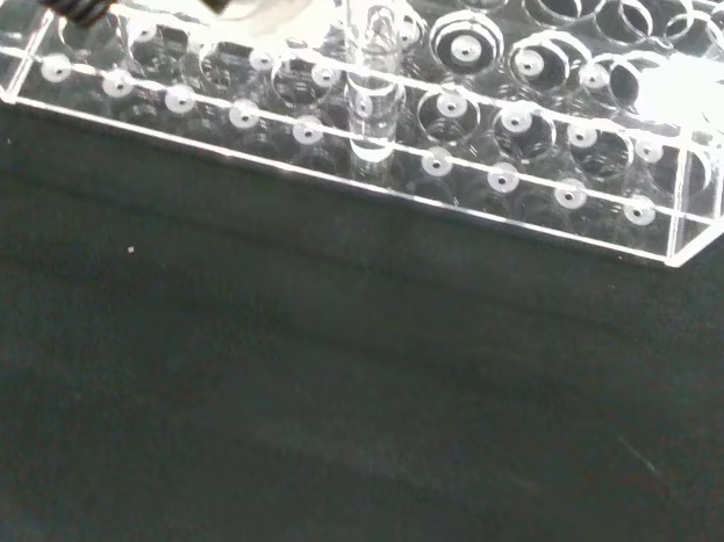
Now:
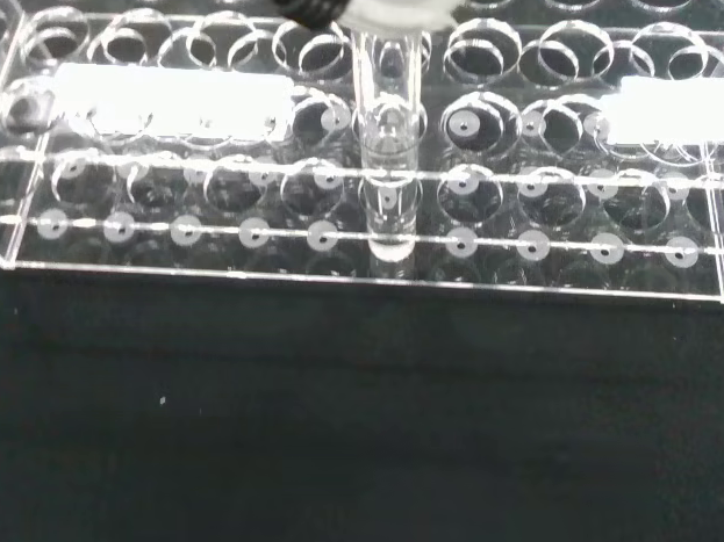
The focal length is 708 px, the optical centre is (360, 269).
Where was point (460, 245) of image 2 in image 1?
[436, 164]
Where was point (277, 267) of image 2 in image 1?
[264, 154]
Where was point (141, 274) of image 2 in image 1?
[132, 132]
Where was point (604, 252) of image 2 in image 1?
[568, 196]
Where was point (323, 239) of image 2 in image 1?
[309, 133]
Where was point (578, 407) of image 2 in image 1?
[509, 331]
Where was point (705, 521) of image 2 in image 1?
[599, 451]
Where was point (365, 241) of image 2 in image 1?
[346, 140]
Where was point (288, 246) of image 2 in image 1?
[276, 135]
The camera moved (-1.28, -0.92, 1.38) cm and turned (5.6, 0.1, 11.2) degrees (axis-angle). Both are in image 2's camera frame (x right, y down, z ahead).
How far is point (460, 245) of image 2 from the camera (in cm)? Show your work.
Match in image 1: (436, 164)
Lens distortion: small
With the camera's turn undone = (436, 164) rotated by (-5.6, -0.1, -11.2) degrees = (419, 221)
Parallax in x = 419 − 460 = -41 px
Pixels from centre = 419 − 360 = 59 px
Depth = (focal length × move right − pixels from centre × move ahead) / parallax = (708 × (-1.28) − 59 × 1.38) / (-41) = (-906.24 − 81.42) / (-41) = -987.66 / (-41) = 24.1 cm
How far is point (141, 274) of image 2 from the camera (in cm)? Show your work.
Match in image 1: (132, 132)
Lens distortion: small
With the camera's turn undone = (132, 132) rotated by (-5.6, -0.1, -11.2) degrees = (118, 248)
Parallax in y = 248 − 274 = -26 px
Pixels from centre = 248 − 269 = -21 px
Depth = (focal length × move down − pixels from centre × move ahead) / parallax = (708 × (-0.92) − (-21) × 1.38) / (-26) = (-651.36 − (-28.98)) / (-26) = -622.38 / (-26) = 23.9 cm
